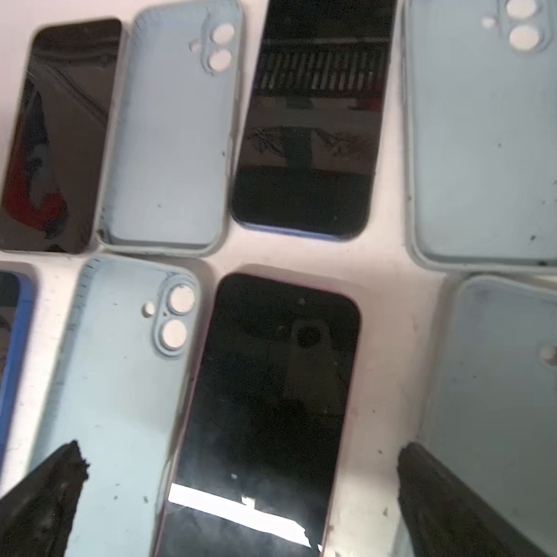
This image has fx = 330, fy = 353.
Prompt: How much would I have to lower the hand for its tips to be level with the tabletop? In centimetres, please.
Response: around 6 cm

